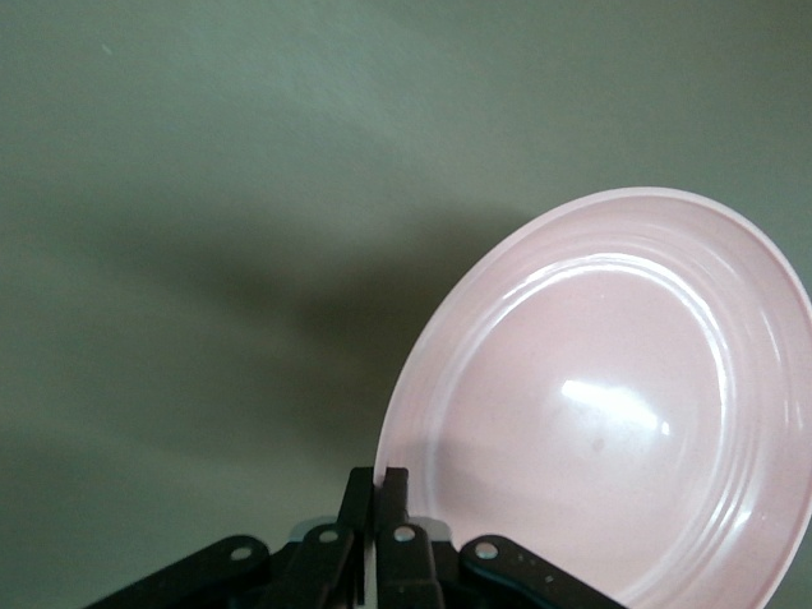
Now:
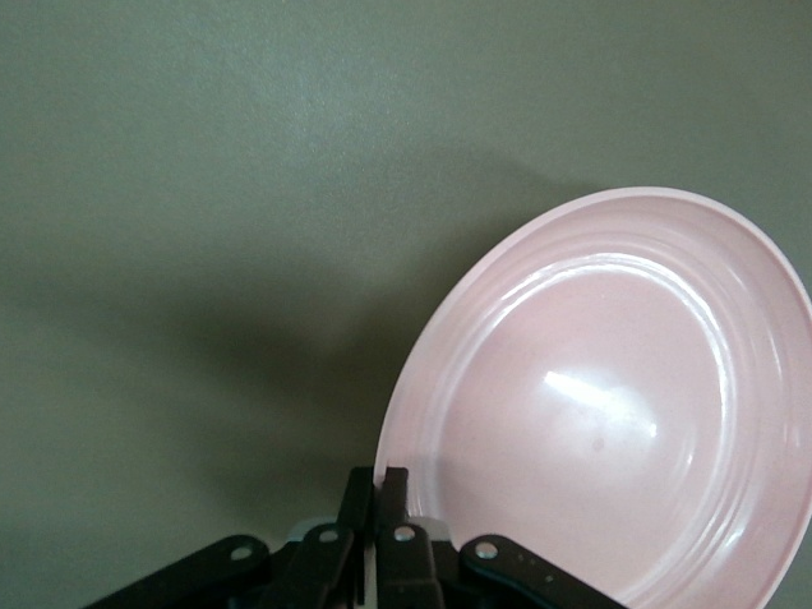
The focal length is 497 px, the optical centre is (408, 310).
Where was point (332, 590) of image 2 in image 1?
on the gripper
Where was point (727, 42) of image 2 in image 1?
[752, 146]
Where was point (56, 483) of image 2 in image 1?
[307, 485]
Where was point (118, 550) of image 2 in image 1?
hidden
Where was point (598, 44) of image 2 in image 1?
[658, 161]
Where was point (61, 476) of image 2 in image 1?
[310, 481]
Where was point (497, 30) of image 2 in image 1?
[588, 162]
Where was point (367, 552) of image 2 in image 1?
on the gripper
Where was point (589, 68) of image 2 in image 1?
[652, 178]
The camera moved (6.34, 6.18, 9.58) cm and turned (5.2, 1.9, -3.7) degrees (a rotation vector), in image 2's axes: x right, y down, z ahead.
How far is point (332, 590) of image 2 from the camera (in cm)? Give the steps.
Match in image 1: it moves with the camera, so can't triangulate
Estimated depth ≈ 9.6 cm
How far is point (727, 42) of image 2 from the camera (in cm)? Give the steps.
Match in image 1: (752, 146)
Lens distortion: small
Without the rotation = (752, 146) rotated by (-5.2, -1.9, 3.7) degrees = (729, 218)
Parallax in y = 218 - 42 = 176 px
Pixels from centre = 218 - 310 = -92 px
Depth = (focal length × move down - pixels from centre × move ahead) / parallax = (497 × 6.18 - (-92) × 9.58) / 176 = (3071.46 - (-881.36)) / 176 = 3952.82 / 176 = 22.5 cm
